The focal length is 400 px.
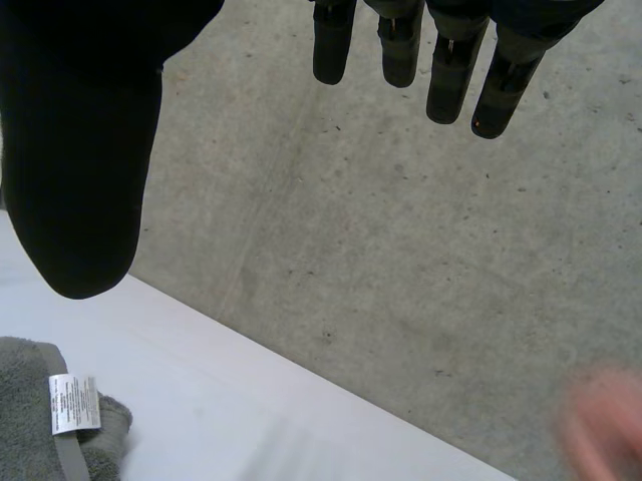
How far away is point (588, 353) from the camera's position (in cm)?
63.3

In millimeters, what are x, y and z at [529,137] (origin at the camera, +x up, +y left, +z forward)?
(160, -341, 632)

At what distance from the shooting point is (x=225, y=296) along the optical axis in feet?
2.52

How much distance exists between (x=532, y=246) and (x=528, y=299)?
0.09 metres

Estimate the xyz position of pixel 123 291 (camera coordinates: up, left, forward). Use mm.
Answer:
(-101, 361, 733)

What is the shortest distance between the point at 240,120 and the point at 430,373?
57.4cm

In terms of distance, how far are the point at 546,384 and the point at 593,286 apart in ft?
0.59

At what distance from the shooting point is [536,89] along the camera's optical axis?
24.62 inches

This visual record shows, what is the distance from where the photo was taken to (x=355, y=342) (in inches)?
28.21

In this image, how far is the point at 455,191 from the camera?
66.2cm

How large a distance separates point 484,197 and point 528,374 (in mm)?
304

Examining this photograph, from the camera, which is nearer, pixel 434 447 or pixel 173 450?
pixel 173 450

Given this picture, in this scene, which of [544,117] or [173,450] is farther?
[544,117]

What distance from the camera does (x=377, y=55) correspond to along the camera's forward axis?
0.68 m

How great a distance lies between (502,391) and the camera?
66.5 centimetres

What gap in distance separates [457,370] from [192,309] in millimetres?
508

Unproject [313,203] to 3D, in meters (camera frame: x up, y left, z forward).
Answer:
(0.060, 0.007, 0.719)

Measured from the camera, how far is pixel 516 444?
66.6 centimetres

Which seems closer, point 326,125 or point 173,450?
point 173,450

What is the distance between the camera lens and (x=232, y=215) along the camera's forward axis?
756mm

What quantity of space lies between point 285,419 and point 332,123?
0.49 metres
